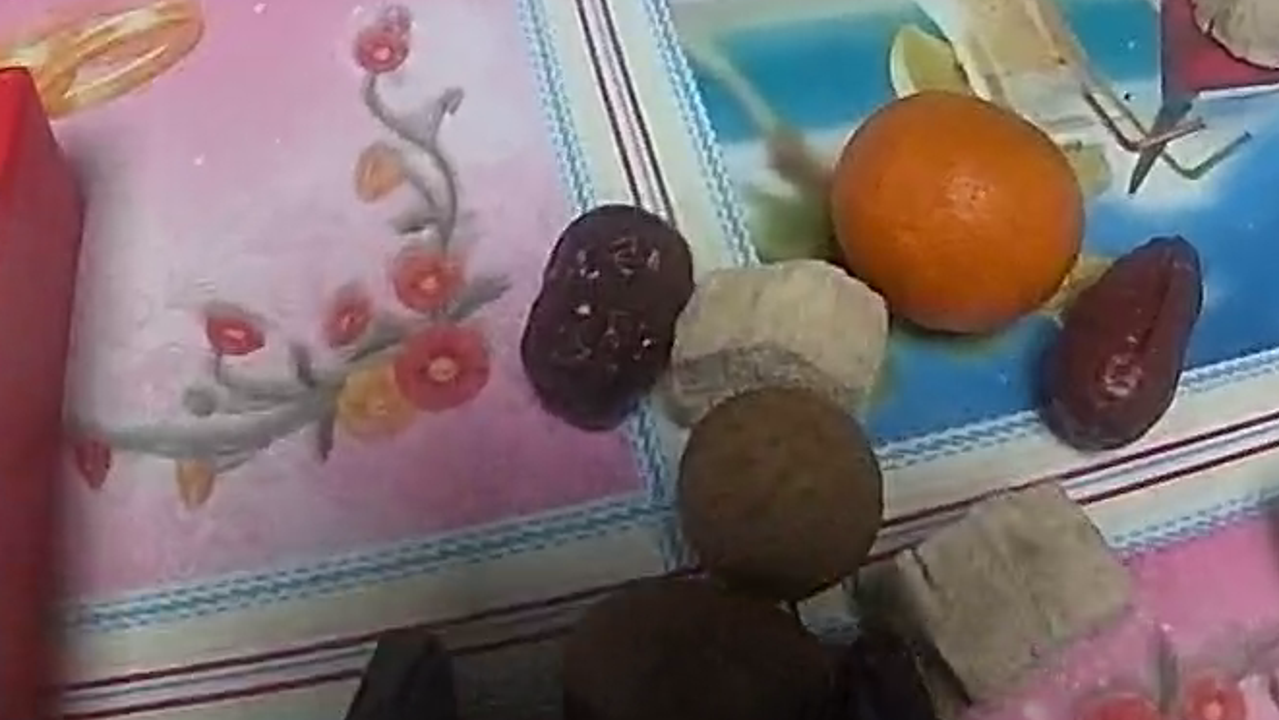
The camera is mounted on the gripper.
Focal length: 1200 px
the brown round fruit at (778, 482) est. width = 2 centimetres
range to the brown round fruit at (778, 482) = 12 centimetres
